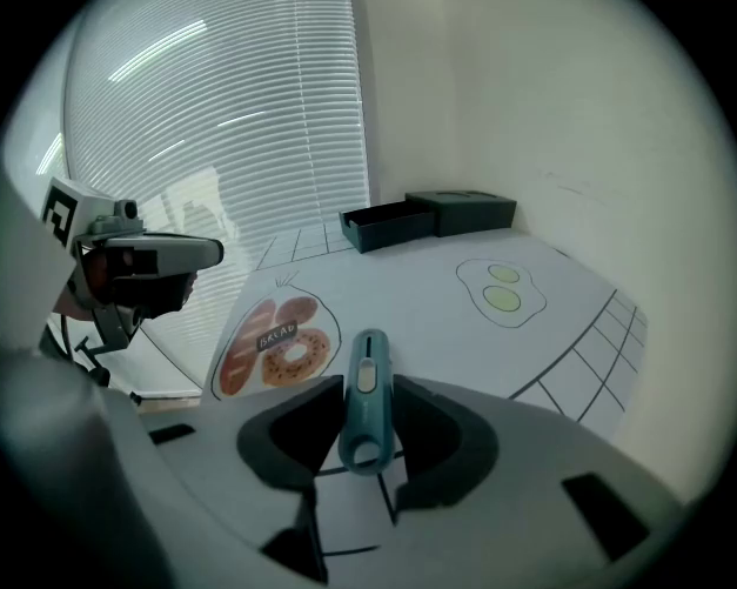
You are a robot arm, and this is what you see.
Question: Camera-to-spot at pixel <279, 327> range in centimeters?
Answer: 18.1 cm

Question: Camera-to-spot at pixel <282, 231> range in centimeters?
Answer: 48.9 cm

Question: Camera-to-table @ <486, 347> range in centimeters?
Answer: 13.5 cm

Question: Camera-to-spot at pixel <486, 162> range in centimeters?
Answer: 35.8 cm

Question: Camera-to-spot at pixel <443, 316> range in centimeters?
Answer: 16.9 cm

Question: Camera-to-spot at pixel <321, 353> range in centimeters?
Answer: 15.2 cm

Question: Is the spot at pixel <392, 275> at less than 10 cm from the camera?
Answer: No

